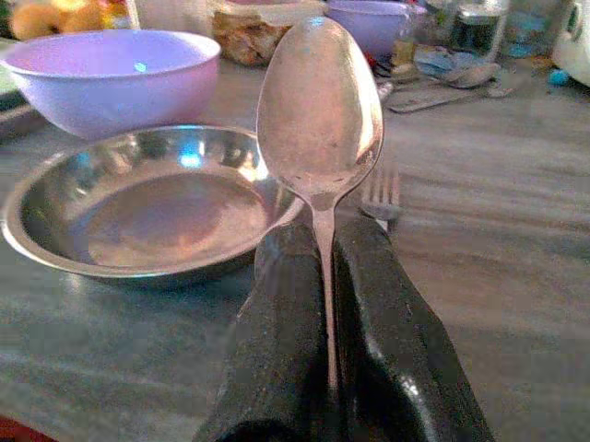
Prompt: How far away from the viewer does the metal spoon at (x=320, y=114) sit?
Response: 132 millimetres

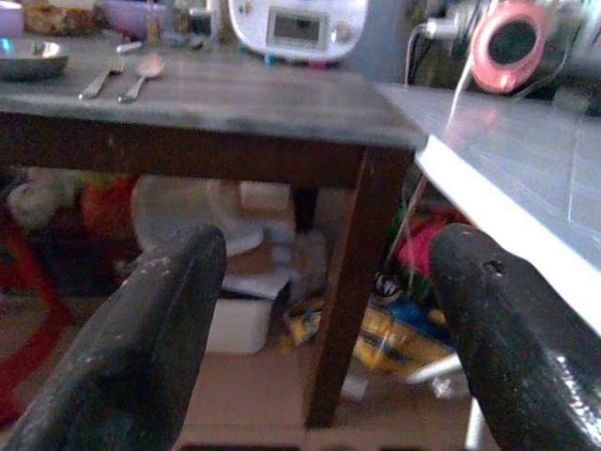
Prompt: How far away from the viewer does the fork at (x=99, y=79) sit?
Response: 492 millimetres

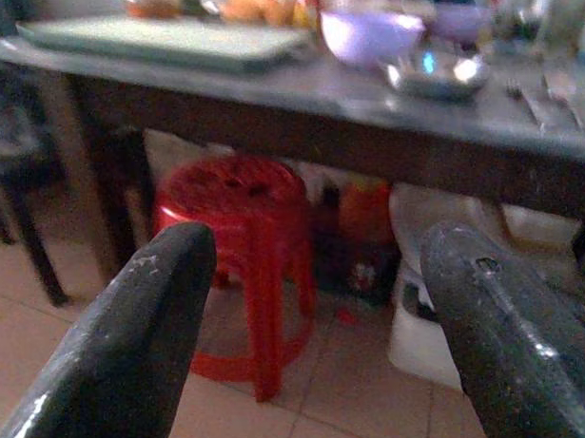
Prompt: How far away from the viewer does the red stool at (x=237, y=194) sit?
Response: 722 millimetres

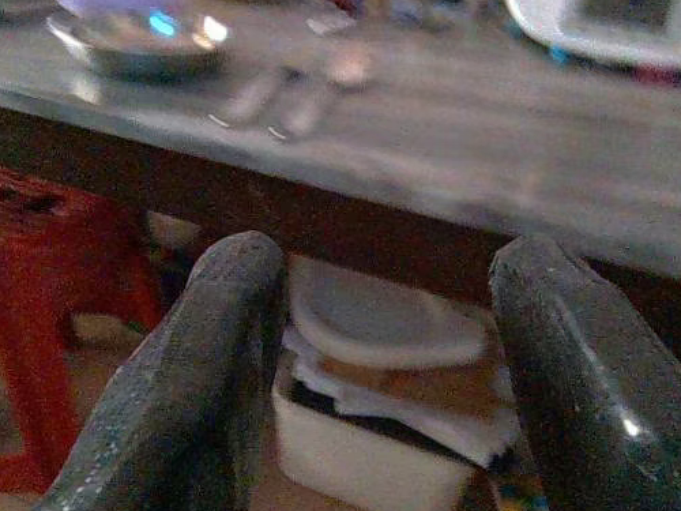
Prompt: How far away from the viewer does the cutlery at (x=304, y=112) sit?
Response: 384 millimetres

